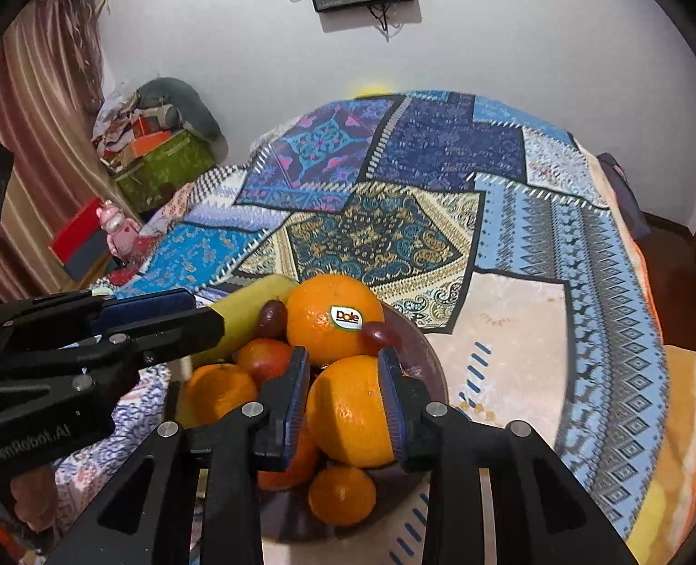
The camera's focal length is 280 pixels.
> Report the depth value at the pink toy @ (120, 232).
Close to 70.4 centimeters.
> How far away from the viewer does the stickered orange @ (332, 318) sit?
Maybe 16.3 centimeters.
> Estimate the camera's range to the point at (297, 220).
Maybe 35.1 centimeters.
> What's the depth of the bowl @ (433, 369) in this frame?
I'd estimate 17.2 centimeters.
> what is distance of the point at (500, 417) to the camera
Close to 13.9 centimeters.
